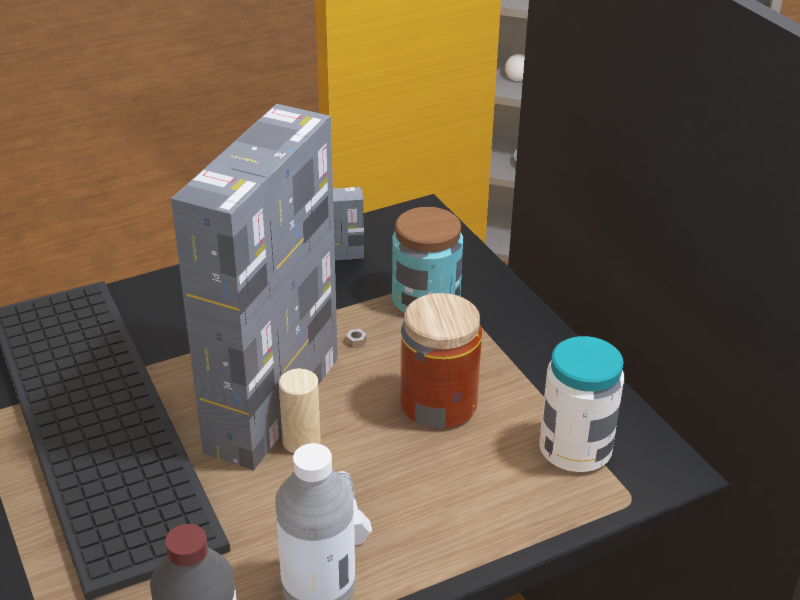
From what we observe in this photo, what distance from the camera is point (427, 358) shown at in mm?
1142

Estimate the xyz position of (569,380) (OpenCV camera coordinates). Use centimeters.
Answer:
(15.4, 7.3, 108.9)

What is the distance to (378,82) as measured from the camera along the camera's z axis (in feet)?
7.495

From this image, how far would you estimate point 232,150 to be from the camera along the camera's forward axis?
105.4 centimetres

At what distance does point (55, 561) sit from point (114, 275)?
5.563ft

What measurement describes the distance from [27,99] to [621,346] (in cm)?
236.3

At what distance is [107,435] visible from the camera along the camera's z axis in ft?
3.821

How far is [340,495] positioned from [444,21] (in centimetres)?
149.1

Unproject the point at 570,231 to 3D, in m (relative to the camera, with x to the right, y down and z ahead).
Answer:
(0.218, -0.088, 1.533)

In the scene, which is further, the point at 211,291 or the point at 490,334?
the point at 490,334

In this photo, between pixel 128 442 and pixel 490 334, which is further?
pixel 490 334

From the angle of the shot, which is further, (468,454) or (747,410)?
(747,410)

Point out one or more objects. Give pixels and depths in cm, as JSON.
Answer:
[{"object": "nut", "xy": [356, 338], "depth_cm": 131.4}, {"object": "bottle", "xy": [315, 529], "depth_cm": 95.4}]

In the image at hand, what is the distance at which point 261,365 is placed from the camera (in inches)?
43.51

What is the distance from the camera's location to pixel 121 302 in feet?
4.469

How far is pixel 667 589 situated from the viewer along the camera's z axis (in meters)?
1.565

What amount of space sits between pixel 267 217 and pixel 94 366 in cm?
32.3

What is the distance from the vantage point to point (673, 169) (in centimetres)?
130.5
